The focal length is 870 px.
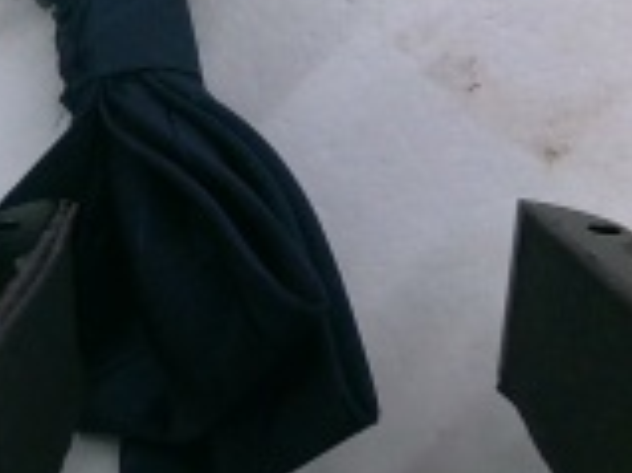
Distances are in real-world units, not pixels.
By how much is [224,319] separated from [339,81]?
0.054 m

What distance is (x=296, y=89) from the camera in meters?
0.134

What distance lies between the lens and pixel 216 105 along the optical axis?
3.89 inches

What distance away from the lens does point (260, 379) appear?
0.301 ft

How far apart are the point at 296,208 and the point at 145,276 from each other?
0.060ft

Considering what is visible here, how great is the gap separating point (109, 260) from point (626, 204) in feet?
0.239

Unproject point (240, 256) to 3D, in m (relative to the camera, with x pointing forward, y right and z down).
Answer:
(0.092, -0.008, 0.002)

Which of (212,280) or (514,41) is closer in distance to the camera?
(212,280)

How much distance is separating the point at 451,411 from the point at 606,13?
6.5 centimetres

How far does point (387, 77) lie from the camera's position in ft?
0.439

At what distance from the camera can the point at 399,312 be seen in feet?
0.405

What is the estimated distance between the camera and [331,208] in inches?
5.04

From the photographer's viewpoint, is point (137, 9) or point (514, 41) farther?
point (514, 41)

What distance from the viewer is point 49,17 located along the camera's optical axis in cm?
13.8

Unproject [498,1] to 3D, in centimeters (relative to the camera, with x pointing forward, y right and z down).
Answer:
(13.7, 2.8, -3.6)

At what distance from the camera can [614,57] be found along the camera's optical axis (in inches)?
5.26

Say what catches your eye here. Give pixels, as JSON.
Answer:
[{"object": "dark navy bow tie", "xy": [164, 164]}]
